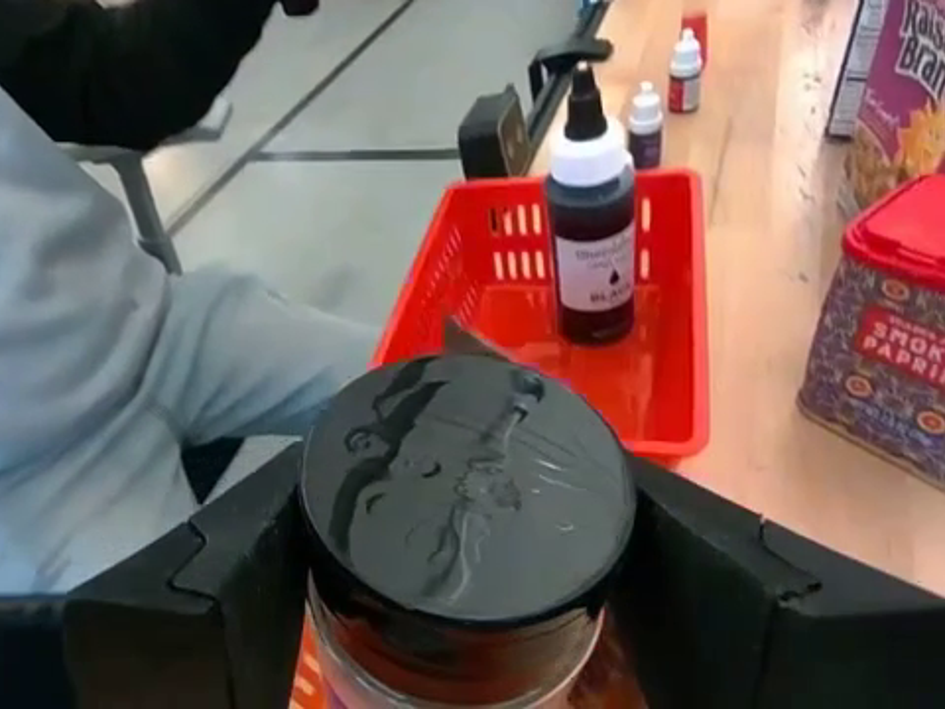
Going from the bottom of the image toward the top, which do you get to later: the black-capped bottle seen at 593,219 or the black lid?
the black-capped bottle

Suppose a person claims the black lid is closer to the lens than the black-capped bottle seen at 593,219. Is that person right or wrong?
right

